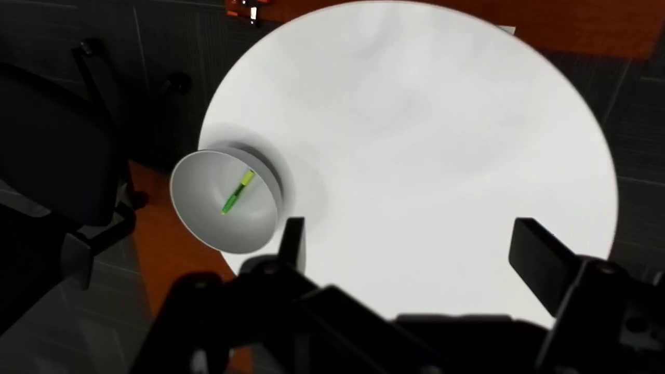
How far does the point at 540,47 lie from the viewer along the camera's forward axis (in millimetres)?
1082

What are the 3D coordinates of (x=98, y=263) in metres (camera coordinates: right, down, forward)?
(-1.328, 0.421, 2.132)

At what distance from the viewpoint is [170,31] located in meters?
1.298

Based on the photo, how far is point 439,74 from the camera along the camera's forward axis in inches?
18.12

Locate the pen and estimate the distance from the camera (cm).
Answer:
(238, 192), 61.4 cm

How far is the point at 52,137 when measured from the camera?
42.48 inches

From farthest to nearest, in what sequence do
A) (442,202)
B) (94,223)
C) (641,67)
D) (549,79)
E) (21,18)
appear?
1. (21,18)
2. (94,223)
3. (641,67)
4. (442,202)
5. (549,79)

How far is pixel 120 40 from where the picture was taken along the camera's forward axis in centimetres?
136.1

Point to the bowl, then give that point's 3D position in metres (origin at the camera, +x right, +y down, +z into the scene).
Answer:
(199, 202), at (-0.225, 0.024, 0.628)

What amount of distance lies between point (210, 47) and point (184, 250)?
1.026 metres

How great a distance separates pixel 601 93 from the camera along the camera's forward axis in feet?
3.581

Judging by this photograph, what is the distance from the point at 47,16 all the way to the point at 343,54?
4.863 feet

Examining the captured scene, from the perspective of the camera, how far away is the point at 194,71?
1.345m

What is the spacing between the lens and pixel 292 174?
58.4cm

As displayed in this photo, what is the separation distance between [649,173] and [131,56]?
1.754 m

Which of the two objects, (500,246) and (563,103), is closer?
(563,103)

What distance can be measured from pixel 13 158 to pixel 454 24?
4.303 ft

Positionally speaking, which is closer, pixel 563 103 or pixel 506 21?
pixel 563 103

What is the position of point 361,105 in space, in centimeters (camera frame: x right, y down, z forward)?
(3.4, -10.9, 50.4)

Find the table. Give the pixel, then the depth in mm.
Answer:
[416,130], 500 mm
